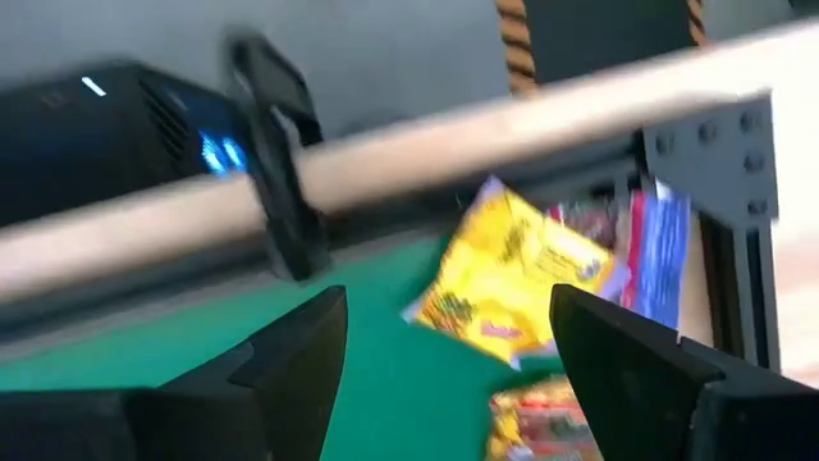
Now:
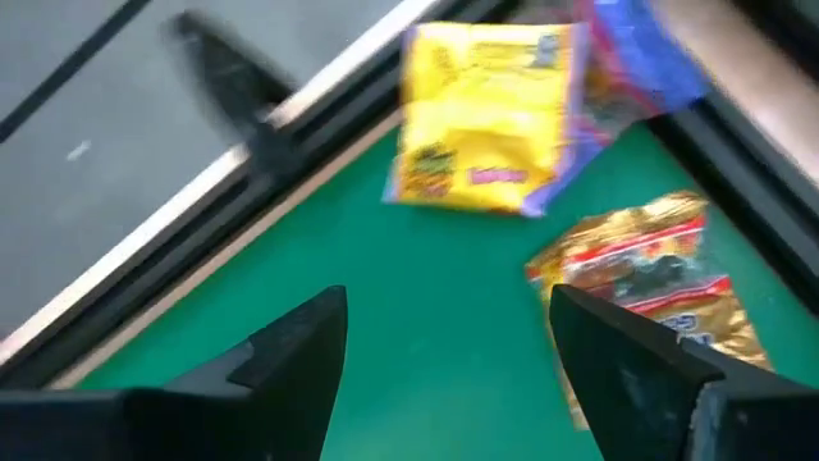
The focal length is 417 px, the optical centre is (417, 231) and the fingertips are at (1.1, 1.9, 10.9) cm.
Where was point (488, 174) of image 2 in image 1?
[493, 330]
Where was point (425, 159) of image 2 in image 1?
[449, 302]
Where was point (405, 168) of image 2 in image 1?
[430, 300]
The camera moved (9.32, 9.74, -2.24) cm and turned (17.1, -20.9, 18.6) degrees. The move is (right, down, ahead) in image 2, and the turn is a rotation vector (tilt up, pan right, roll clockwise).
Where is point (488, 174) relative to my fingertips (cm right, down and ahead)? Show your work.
In image 1: (493, 330)
Lens distortion: small
Without the rotation = (493, 330) rotated by (-17.1, 20.9, -18.6) degrees = (755, 437)
Shift in x = 755 - 488 = 267 px
Pixels from centre = 755 - 417 = 338 px
Depth = (focal length * move right - pixels from centre * move ahead) / shift = (417 * 9.32 - 338 * (-2.24)) / 267 = (3886.44 - (-757.12)) / 267 = 4643.56 / 267 = 17.4 cm
Right of the camera = (x - centre x) * depth / focal length = (488 - 417) * 17.4 / 417 = 3.0 cm
Down from the camera = (y - centre y) * depth / focal length = (174 - 231) * 17.4 / 417 = -2.4 cm
From the fingertips = (right, down, depth) - fingertips = (3.0, -2.4, 17.4) - (1.1, 1.9, 10.9) = (1.9, -4.3, 6.5) cm
If I closed now, would that point be between the fingertips? no
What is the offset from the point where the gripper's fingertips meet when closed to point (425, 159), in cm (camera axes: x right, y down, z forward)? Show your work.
In image 1: (449, 302)
Lens distortion: small
Without the rotation = (449, 302) rotated by (-17.1, 20.9, -18.6) degrees = (676, 412)
Shift in y = 412 - 159 = 253 px
Pixels from centre = 412 - 231 = 181 px
Depth = (focal length * move down - pixels from centre * move ahead) / shift = (417 * 9.74 - 181 * (-2.24)) / 253 = (4061.58 - (-405.44)) / 253 = 4467.02 / 253 = 17.7 cm
Right of the camera = (x - centre x) * depth / focal length = (425 - 417) * 17.7 / 417 = 0.3 cm
Down from the camera = (y - centre y) * depth / focal length = (159 - 231) * 17.7 / 417 = -3.1 cm
From the fingertips = (right, down, depth) - fingertips = (0.3, -3.1, 17.7) - (1.1, 1.9, 10.9) = (-0.8, -5.0, 6.8) cm
If I closed now, would that point be between the fingertips? no
